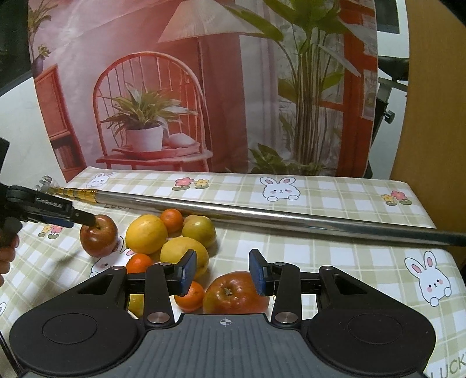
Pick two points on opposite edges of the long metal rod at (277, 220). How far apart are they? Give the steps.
Actual size ≈ 2.7 cm
Edge pixels: (277, 229), (279, 211)
Size in the image = √((279 − 277)² + (229 − 211)²) = 18 px
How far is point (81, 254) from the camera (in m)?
0.313
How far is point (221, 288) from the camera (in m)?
0.197
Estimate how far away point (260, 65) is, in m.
0.485
